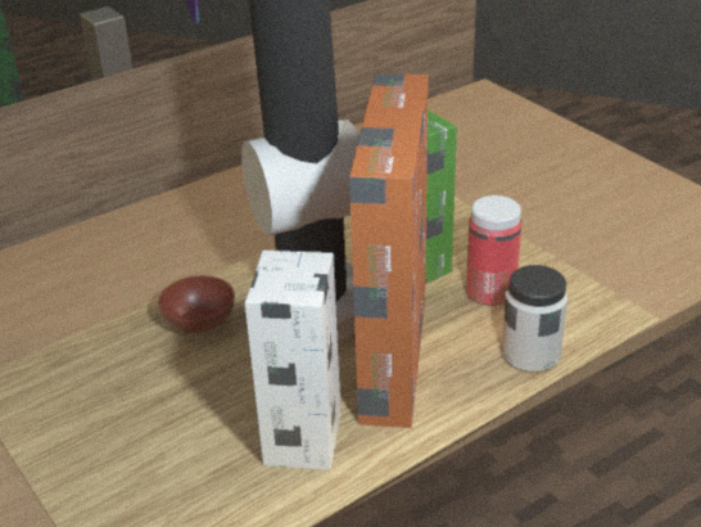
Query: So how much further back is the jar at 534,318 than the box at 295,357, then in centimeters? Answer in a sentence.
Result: The gap is 14.2 cm.
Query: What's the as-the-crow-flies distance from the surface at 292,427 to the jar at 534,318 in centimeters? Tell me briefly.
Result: roughly 28.5 cm
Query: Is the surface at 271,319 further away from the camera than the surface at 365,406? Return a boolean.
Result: false
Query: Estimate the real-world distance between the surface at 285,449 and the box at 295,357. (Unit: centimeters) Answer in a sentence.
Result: They're about 12.0 cm apart.
